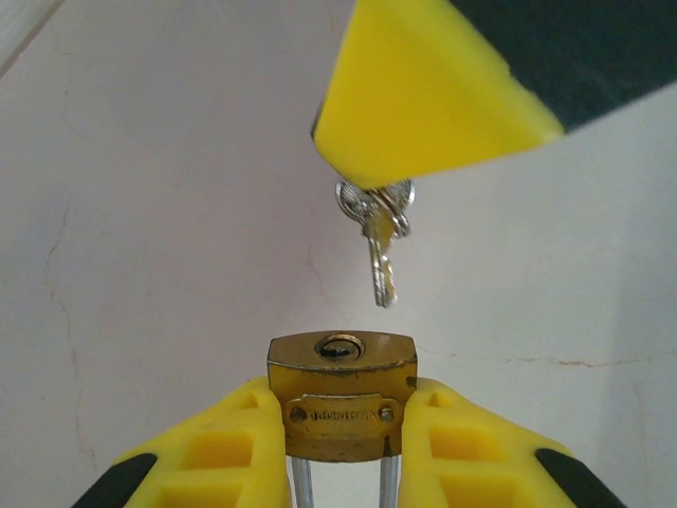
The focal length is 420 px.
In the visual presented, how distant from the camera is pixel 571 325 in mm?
197

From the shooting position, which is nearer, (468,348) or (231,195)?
(468,348)

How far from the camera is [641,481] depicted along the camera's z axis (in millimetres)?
165

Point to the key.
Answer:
(382, 270)

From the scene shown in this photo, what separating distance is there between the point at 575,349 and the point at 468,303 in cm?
5.3

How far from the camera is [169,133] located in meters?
0.338

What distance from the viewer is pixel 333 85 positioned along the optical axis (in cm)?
6.6

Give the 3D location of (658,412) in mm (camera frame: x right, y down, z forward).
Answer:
(134, 67, 173)

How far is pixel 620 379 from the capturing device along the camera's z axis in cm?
18.2

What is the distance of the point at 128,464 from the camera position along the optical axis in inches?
2.41

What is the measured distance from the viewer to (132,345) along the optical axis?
0.258 metres

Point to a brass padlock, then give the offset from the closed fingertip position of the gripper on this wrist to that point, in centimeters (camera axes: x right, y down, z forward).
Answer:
[341,397], offset (-0.1, -0.7, -1.4)

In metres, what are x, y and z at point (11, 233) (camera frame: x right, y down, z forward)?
(-0.268, -0.016, 0.337)

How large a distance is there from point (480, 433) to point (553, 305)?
6.17 inches

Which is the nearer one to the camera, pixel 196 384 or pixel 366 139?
pixel 366 139

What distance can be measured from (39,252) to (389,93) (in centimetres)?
35.1

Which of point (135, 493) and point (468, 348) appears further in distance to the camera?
point (468, 348)

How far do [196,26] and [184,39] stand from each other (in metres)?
0.018

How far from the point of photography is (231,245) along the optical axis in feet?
0.891
